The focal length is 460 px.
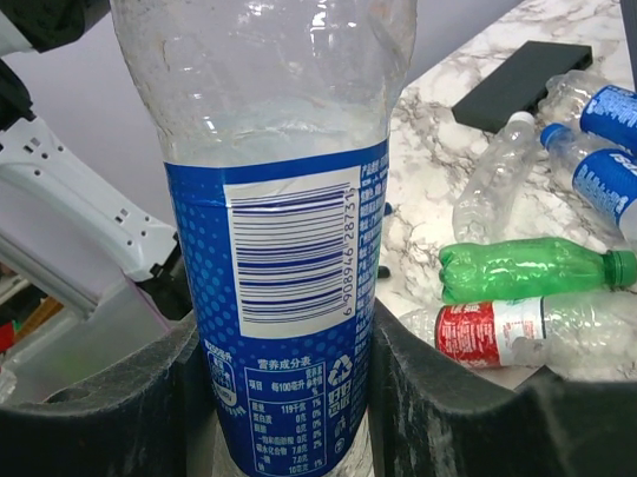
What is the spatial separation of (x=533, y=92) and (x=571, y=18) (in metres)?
0.217

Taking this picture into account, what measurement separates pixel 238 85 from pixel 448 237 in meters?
0.483

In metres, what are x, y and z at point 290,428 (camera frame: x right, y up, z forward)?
(-0.006, -0.040, 0.098)

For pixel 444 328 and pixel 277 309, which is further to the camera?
pixel 444 328

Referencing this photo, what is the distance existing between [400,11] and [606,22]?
28.99 inches

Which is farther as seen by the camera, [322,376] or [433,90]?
[433,90]

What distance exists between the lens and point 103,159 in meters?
0.737

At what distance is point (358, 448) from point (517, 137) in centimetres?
50.5

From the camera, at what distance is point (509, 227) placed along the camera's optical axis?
0.499m

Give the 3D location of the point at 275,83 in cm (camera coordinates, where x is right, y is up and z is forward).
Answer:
(-0.7, 2.6, 7.6)

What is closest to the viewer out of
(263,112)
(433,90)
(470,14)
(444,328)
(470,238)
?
(263,112)

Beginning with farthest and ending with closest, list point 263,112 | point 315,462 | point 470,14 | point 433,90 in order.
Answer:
point 470,14 → point 433,90 → point 315,462 → point 263,112

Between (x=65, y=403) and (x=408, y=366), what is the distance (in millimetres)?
57

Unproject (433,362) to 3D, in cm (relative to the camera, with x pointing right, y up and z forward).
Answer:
(2.2, -2.4, 8.8)

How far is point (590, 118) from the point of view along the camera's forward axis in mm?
479

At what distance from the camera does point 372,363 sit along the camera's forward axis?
8.9cm

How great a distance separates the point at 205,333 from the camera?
0.097 m

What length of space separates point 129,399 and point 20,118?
466mm

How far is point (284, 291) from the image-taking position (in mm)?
85

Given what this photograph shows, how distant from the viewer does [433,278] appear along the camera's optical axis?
19.79 inches

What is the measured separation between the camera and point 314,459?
103 mm

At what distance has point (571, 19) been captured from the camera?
0.696 meters

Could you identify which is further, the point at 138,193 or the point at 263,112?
the point at 138,193
